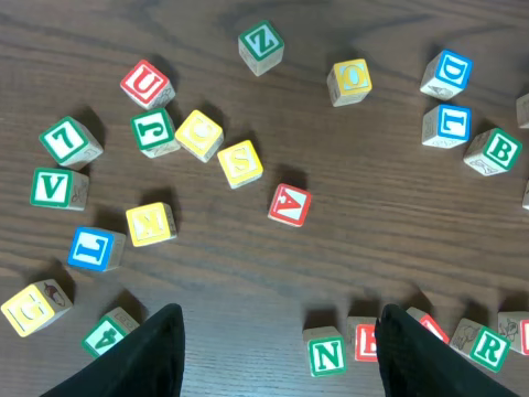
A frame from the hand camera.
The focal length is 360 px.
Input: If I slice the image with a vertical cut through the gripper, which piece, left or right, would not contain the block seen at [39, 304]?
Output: right
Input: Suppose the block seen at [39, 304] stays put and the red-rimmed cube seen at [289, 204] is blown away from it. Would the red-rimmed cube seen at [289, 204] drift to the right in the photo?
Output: yes
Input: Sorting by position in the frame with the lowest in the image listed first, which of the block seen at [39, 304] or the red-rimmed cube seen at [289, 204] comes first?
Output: the block
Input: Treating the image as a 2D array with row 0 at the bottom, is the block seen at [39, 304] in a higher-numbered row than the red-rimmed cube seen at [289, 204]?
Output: no
